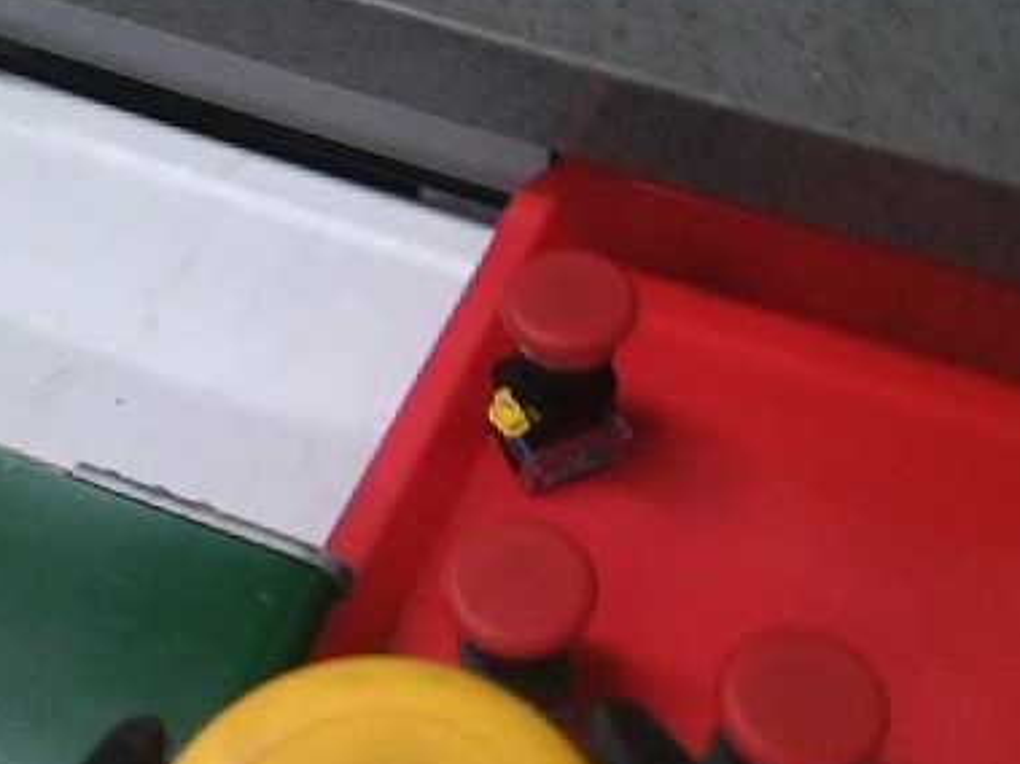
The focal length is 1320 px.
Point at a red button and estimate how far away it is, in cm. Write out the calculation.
Location: (520, 582)
Edges: (456, 620), (586, 555)
Apparent size = sqrt((586 - 456)^2 + (620 - 555)^2) = 145 px
Real size: about 3.5 cm
Depth = focal length * real size / apparent size = 1320 * 3.5 / 145 = 31.9 cm
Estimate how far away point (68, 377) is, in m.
0.454
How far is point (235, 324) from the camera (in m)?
0.463
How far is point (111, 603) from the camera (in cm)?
33.3
